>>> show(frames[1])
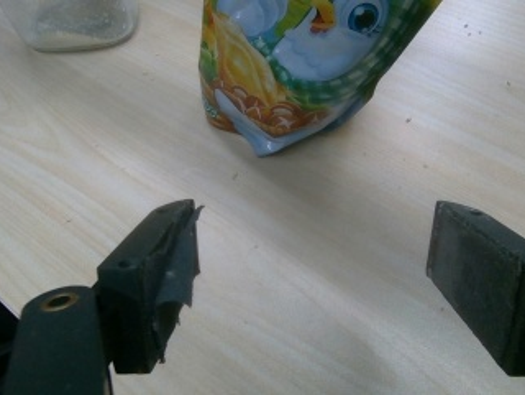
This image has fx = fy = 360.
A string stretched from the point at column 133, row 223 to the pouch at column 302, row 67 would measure 10cm.
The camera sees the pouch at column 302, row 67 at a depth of 14cm.
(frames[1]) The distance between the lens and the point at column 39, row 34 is 23cm.
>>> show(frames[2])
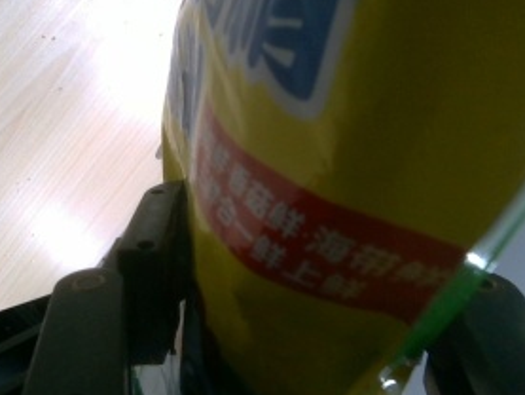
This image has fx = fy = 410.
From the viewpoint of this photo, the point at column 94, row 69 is 29cm away.
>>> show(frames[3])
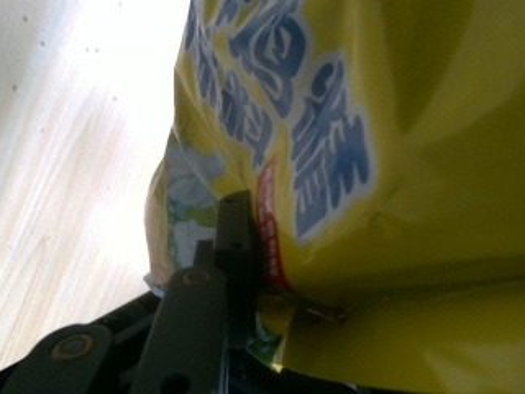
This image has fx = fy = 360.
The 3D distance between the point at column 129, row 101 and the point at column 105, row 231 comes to 12cm.
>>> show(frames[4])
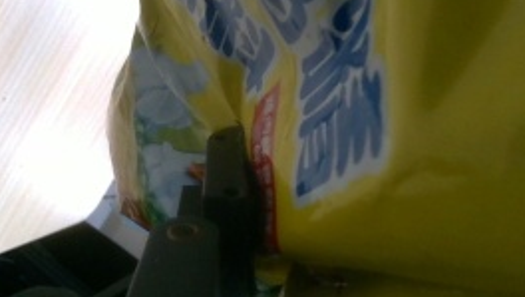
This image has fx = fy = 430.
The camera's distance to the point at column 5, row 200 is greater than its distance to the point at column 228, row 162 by 24cm.
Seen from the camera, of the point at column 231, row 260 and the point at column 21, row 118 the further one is the point at column 21, row 118.
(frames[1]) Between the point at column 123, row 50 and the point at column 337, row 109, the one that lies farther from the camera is the point at column 123, row 50.
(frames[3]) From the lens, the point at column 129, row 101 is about 28cm away.
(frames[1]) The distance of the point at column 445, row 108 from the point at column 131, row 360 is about 20cm.
